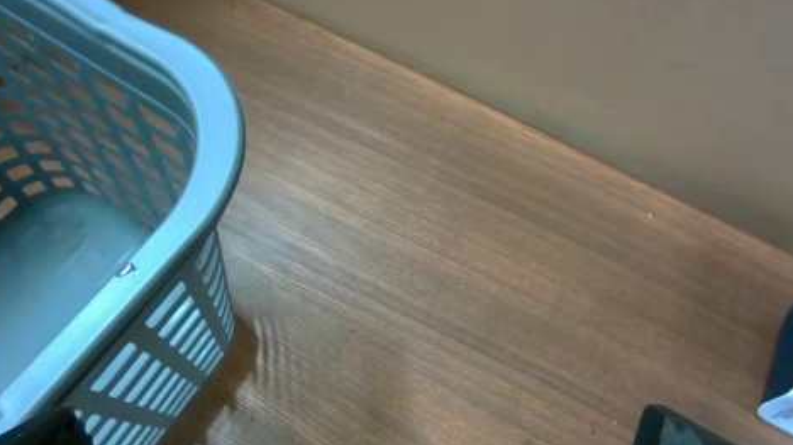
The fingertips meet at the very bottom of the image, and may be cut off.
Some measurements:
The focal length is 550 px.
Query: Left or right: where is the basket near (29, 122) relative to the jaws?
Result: left
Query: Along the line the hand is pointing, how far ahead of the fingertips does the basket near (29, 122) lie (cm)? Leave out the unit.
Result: 33.8
